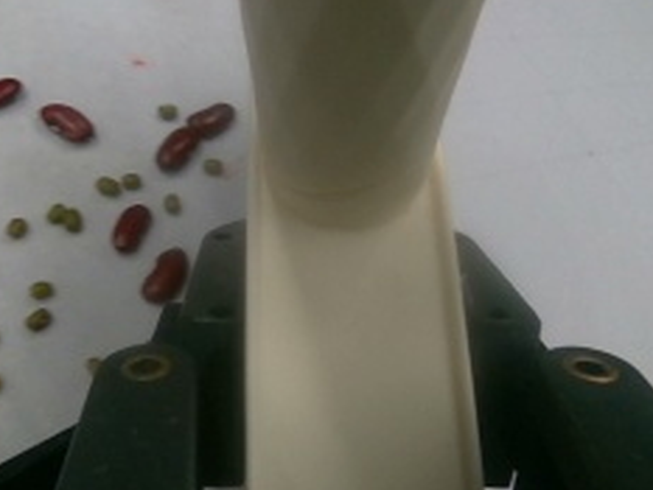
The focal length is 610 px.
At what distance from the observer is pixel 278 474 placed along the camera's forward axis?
7.0 cm

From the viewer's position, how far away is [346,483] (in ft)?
0.230

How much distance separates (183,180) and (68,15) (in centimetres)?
6.4

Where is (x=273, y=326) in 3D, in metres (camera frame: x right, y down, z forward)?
(-0.007, 0.011, 0.080)

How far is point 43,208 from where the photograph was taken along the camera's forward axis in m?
0.142

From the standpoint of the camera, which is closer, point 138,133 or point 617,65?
point 138,133

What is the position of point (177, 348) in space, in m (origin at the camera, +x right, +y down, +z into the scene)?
(-0.019, 0.013, 0.075)

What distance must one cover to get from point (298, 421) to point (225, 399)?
0.011 m

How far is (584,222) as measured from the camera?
0.220 metres

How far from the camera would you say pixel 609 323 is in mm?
200

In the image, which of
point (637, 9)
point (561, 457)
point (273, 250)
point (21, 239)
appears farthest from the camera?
point (637, 9)

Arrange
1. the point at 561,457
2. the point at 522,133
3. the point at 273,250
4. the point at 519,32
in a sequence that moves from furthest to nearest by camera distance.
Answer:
the point at 519,32 → the point at 522,133 → the point at 273,250 → the point at 561,457

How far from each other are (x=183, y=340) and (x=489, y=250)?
5.27 inches

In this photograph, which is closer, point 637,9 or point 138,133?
point 138,133

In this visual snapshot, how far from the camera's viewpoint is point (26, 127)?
0.151 meters

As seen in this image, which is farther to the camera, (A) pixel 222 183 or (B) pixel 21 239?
(A) pixel 222 183

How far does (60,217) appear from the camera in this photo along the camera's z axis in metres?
0.142

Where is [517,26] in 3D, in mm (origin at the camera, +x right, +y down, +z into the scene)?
(81, -94, 268)

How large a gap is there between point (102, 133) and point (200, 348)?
0.331 feet

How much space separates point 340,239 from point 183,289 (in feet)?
0.231

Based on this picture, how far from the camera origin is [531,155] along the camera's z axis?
0.227 meters

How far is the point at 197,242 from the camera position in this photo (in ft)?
0.506

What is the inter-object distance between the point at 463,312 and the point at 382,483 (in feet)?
0.086
